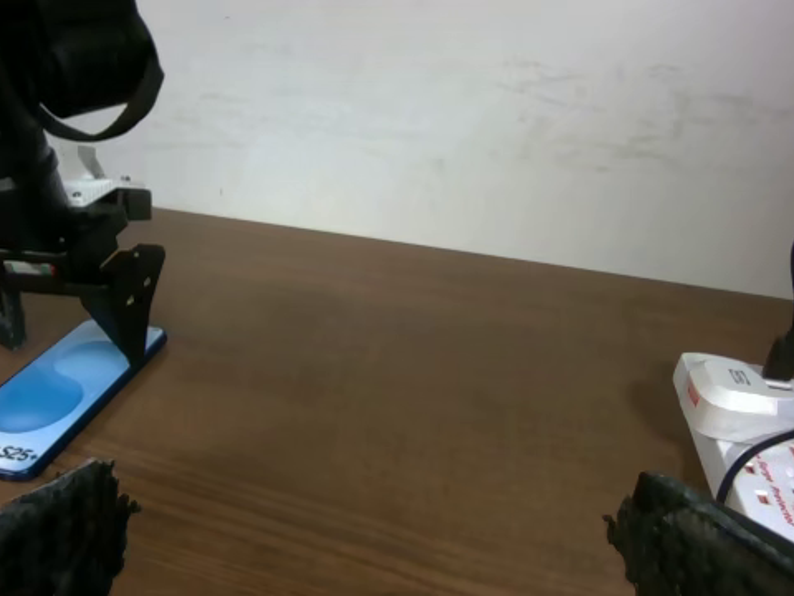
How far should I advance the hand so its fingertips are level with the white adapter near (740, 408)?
The white adapter near (740, 408) is 19.1 centimetres ahead.
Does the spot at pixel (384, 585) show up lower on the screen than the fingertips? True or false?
True.
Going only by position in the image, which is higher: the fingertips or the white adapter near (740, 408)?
In the image, the white adapter near (740, 408) appears higher than the fingertips.
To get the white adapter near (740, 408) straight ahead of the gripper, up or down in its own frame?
Go down.
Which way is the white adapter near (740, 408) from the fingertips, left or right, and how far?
Around 21.5 centimetres right.
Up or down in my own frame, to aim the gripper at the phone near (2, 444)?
Move the gripper down.
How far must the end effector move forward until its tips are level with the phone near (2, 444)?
17.9 centimetres from the fingertips.
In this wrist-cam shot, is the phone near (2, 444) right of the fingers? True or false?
false
